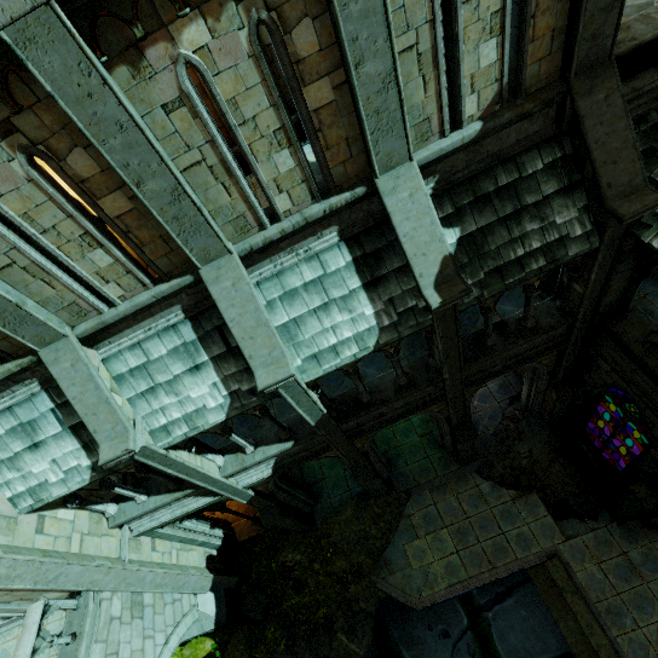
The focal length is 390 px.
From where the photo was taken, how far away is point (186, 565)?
11859mm

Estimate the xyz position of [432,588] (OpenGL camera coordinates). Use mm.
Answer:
(3305, -8315, -11938)

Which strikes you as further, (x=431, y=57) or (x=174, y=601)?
(x=174, y=601)

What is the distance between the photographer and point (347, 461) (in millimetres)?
10855

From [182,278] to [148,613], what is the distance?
31.1ft

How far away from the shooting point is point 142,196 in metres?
5.35

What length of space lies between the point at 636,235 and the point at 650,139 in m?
1.58

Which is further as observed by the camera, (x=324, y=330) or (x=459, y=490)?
(x=459, y=490)

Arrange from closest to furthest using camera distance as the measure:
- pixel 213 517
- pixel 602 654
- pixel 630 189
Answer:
pixel 630 189, pixel 602 654, pixel 213 517

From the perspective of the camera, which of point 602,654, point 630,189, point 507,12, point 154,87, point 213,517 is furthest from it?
point 213,517

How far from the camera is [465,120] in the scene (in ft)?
20.4

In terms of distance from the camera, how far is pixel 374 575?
1262 centimetres

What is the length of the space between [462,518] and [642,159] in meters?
11.1

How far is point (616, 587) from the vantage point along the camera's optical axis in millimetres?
10679

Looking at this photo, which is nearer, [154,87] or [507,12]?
[154,87]

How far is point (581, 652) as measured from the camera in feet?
33.6

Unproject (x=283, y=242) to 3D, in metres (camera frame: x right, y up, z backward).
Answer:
(-0.79, 1.48, -6.83)

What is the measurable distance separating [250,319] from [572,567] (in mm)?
12155

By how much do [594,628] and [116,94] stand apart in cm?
1578

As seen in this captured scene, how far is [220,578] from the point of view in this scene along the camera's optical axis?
12.5m

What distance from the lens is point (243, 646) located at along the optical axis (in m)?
12.4

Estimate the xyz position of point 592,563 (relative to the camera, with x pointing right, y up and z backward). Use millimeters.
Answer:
(7768, -6938, -11137)

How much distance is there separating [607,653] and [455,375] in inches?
352
